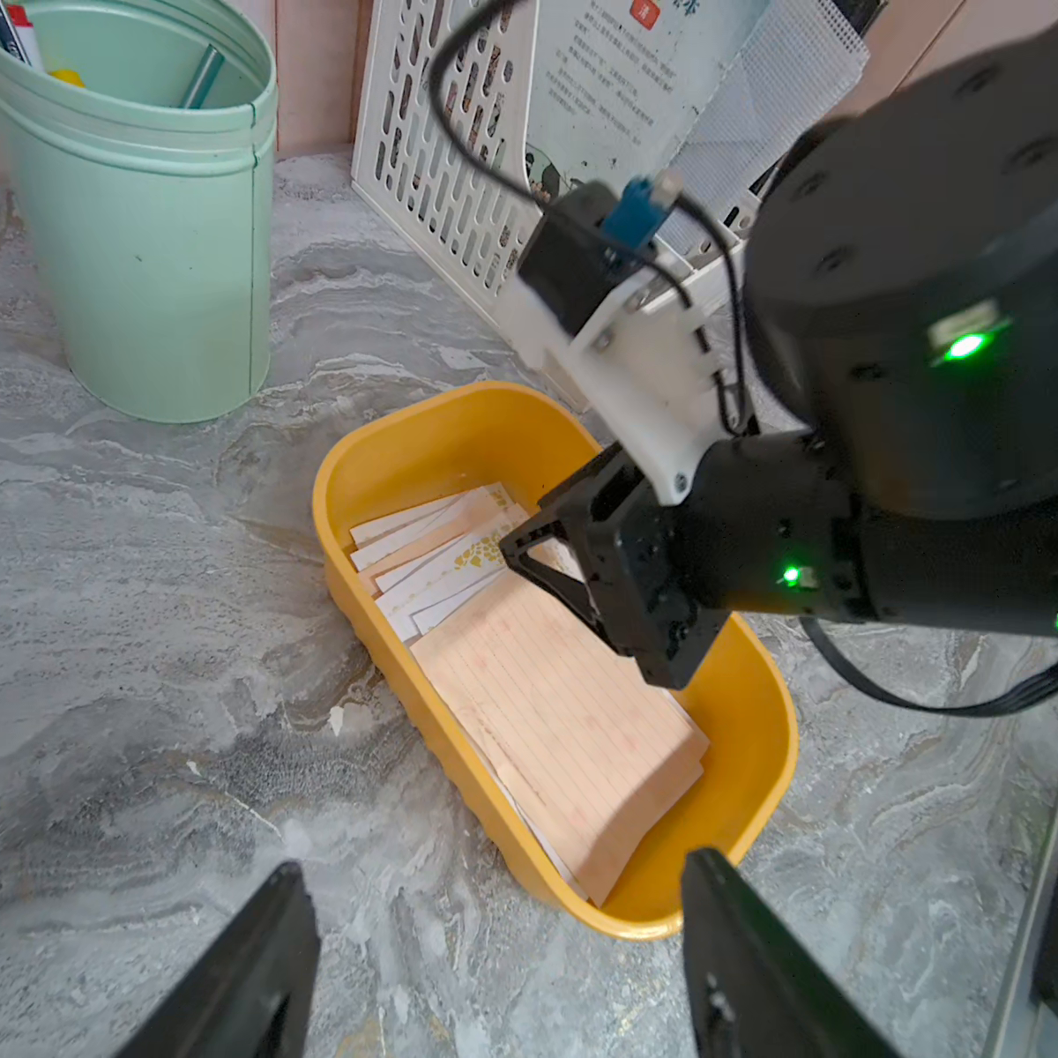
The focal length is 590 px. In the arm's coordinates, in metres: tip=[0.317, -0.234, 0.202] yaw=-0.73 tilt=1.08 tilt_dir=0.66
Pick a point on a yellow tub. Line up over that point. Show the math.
Yellow tub: pixel (493, 431)
Going straight down, the gripper lands at: (359, 924)
Error right in the image ≈ 0.040 m
Error up in the image ≈ 0.219 m
Image right, in the arm's axes = (cos(yaw), sin(yaw)) = (cos(-0.73), sin(-0.73)) = (0.745, -0.667)
Image up, in the arm's axes = (-sin(yaw), cos(yaw)) = (0.667, 0.745)
Move = error right * image right + error up * image up = 0.040 * (0.745, -0.667) + 0.219 * (0.667, 0.745) = (0.176, 0.136) m
Goal = tip + move = (0.317, -0.234) + (0.176, 0.136) = (0.493, -0.098) m
Length of the move = sqrt(0.176^2 + 0.136^2) = 0.222 m
Lined up already (within 0.02 m)? 0.222 >= 0.02, so no
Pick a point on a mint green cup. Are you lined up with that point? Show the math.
Mint green cup: pixel (140, 182)
Going straight down, the gripper lands at: (359, 924)
Error right in the image ≈ -0.123 m
Error up in the image ≈ 0.214 m
Image right, in the arm's axes = (cos(yaw), sin(yaw)) = (cos(-0.73), sin(-0.73)) = (0.745, -0.667)
Image up, in the arm's axes = (-sin(yaw), cos(yaw)) = (0.667, 0.745)
Move = error right * image right + error up * image up = -0.123 * (0.745, -0.667) + 0.214 * (0.667, 0.745) = (0.051, 0.241) m
Goal = tip + move = (0.317, -0.234) + (0.051, 0.241) = (0.368, 0.007) m
Length of the move = sqrt(0.051^2 + 0.241^2) = 0.246 m
Lined up (within 0.02 m)? 0.246 >= 0.02, so no
